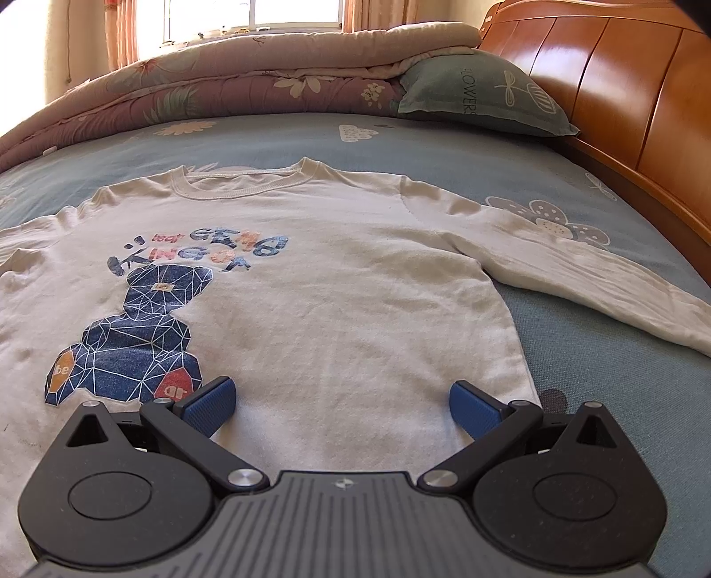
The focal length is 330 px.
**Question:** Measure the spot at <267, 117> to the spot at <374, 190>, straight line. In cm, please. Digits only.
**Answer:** 51.2

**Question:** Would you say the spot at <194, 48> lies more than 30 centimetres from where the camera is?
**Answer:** yep

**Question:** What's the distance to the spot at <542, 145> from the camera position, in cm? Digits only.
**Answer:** 66.4

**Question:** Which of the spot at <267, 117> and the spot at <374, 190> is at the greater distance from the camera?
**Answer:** spot at <267, 117>

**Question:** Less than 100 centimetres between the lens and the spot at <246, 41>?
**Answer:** yep

